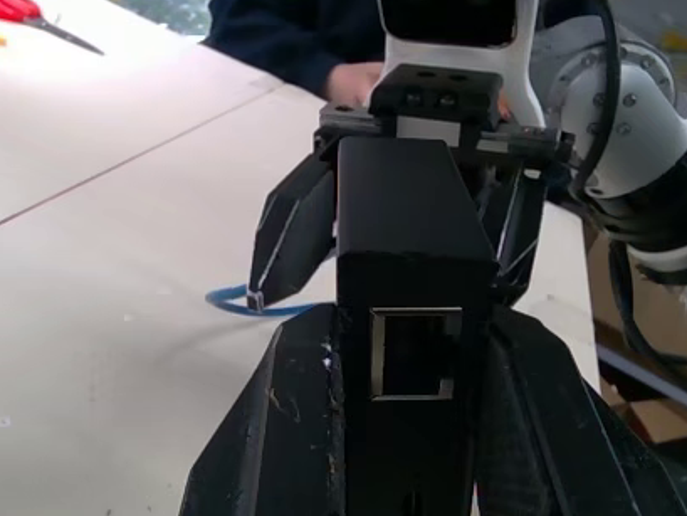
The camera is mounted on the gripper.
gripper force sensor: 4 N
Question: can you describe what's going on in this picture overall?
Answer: a black gripper reaches over a pale tabletop, facing another black gripper on a white robot arm, with a black block-like object between them. a thin blue loop lies on the table behind, and part of a person in dark clothing is visible at the far side. something with red handles sits in the top left corner.

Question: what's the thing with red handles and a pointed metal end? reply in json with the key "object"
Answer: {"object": "scissors"}

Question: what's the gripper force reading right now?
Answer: 4 N

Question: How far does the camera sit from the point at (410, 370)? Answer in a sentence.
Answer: Its depth is about 8.8 centimetres.

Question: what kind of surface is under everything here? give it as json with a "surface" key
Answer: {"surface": "pale, off-white tabletop"}

